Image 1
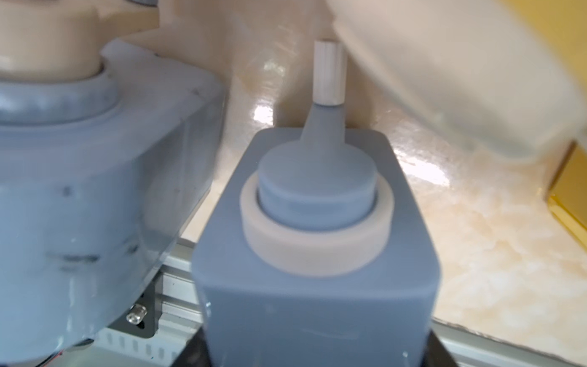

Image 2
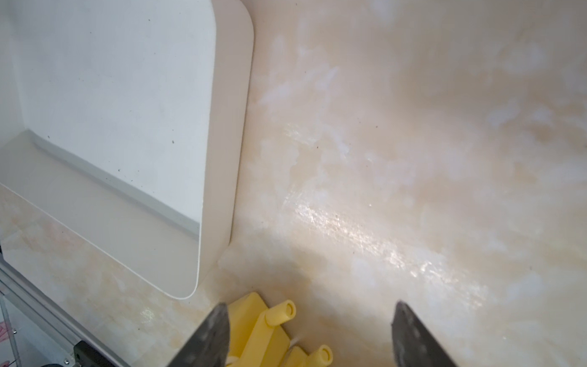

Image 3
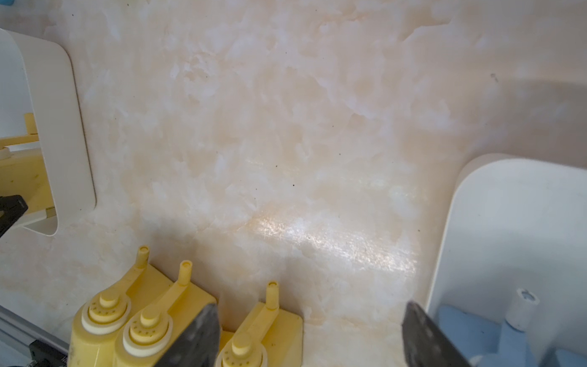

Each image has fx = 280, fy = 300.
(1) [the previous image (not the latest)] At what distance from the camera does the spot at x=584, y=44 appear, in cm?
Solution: 9.8 cm
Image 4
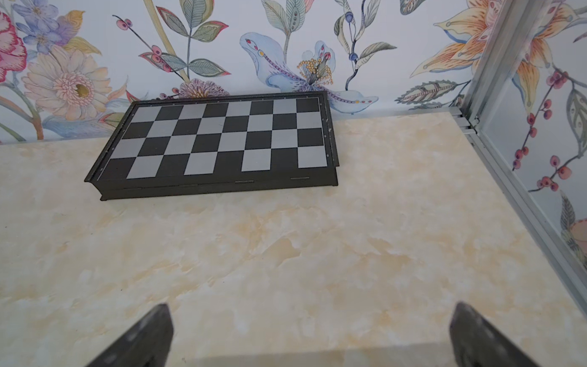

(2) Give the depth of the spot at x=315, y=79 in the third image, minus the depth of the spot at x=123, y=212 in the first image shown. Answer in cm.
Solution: 12.2 cm
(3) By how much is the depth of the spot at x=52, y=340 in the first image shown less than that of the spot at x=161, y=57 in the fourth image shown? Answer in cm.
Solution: 34.1 cm
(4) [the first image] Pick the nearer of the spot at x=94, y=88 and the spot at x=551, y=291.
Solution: the spot at x=94, y=88
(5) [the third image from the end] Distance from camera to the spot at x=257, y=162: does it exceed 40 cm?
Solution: no
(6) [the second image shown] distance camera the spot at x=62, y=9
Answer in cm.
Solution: 21.4 cm
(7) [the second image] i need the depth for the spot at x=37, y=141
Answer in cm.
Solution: 28.4 cm
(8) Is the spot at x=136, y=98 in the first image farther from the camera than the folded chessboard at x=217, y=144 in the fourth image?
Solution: no
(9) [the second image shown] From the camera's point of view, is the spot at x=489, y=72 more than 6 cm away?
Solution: yes
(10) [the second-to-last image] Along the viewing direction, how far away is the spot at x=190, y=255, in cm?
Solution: 29.5 cm
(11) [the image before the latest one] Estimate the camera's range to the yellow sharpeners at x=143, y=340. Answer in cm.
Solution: 23.0 cm
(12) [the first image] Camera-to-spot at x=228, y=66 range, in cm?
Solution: 12.0 cm
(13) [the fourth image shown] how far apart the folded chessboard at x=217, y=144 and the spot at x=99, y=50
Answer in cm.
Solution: 21.4 cm
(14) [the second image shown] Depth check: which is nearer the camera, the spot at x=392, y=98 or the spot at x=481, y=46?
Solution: the spot at x=481, y=46
